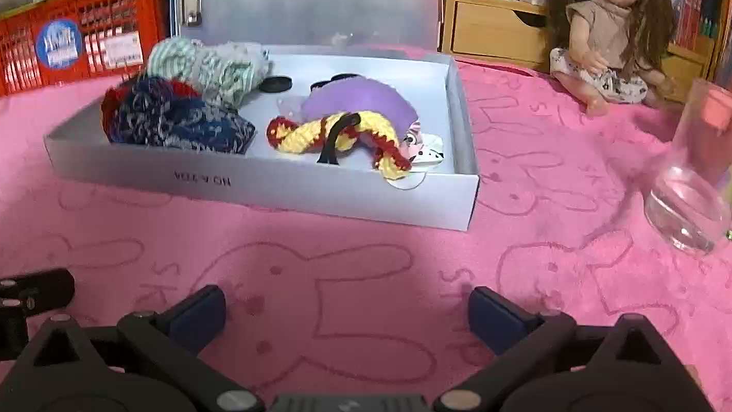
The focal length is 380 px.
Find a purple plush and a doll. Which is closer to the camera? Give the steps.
Purple plush: pixel (353, 94), depth ≈ 24.9 cm
Doll: pixel (610, 17), depth ≈ 34.3 cm
Depths: 24.9 < 34.3
Answer: purple plush
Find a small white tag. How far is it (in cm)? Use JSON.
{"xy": [121, 50], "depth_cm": 42.6}
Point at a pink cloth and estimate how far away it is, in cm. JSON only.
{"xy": [342, 306], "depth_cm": 15.8}
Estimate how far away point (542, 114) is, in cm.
32.9
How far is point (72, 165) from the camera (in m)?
0.22
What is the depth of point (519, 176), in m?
0.24
